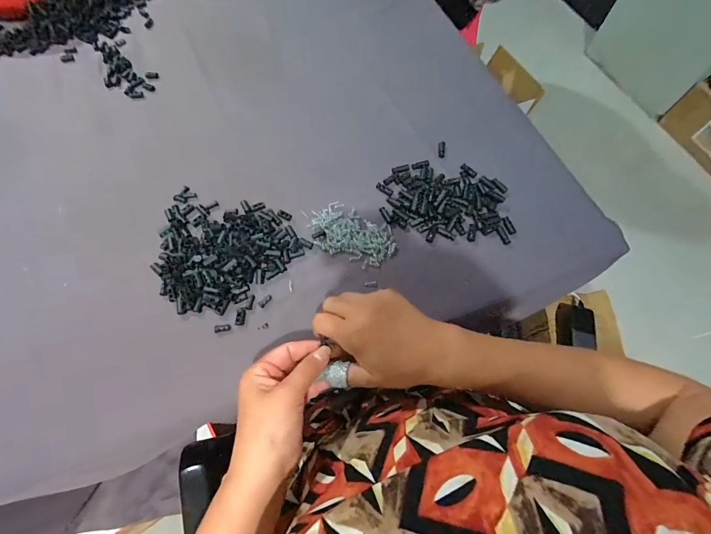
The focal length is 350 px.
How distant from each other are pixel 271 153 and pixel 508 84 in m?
0.863

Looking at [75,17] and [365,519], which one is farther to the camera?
[75,17]

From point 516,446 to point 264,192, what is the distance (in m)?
0.505

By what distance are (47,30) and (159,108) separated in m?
0.284

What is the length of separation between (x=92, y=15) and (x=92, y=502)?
88.3 centimetres

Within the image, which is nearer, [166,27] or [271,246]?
[271,246]

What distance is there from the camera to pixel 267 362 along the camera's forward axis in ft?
1.048

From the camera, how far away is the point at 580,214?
49.5cm

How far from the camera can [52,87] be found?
55.4 centimetres

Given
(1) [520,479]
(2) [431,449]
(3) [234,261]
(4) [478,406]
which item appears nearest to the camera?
(1) [520,479]

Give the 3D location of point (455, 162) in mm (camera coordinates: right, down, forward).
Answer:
(146, -152, 507)

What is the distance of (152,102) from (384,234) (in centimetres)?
44.6

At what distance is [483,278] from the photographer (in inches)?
17.36

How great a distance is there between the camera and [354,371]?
0.319m

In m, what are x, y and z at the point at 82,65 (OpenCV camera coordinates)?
(-0.463, -0.341, 0.587)

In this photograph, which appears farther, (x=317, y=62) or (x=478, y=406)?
(x=317, y=62)

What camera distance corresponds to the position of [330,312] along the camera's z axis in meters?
0.331

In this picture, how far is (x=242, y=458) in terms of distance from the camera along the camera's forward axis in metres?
0.268

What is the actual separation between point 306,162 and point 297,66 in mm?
181

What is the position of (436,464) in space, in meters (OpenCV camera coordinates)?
(0.053, 0.128, 0.224)

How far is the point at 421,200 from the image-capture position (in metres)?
0.463

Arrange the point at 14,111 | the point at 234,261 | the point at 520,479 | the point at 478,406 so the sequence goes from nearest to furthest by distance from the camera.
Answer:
the point at 520,479 → the point at 478,406 → the point at 234,261 → the point at 14,111

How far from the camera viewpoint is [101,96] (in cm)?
55.1
